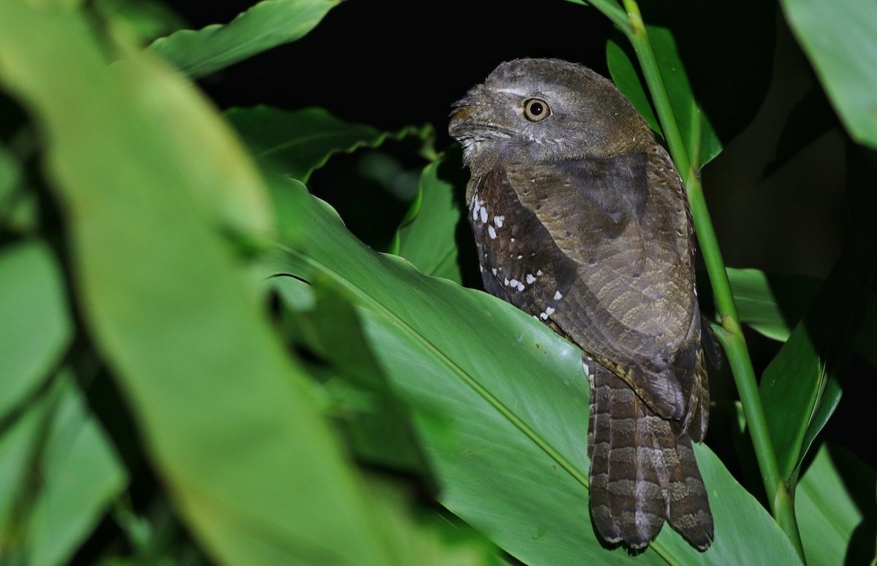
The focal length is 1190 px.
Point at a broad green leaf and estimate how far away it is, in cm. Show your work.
Pixel: (306, 137)
Opposite edges: (237, 131), (429, 136)
Apparent span = sqrt((429 - 237)^2 + (136 - 131)^2) = 192 px
Actual span ≈ 13.0 cm
Depth = focal length * actual span / apparent span = 1190 * 13.0 / 192 = 80.6 cm
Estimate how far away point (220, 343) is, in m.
0.400
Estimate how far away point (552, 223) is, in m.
0.869
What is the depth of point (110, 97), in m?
0.400
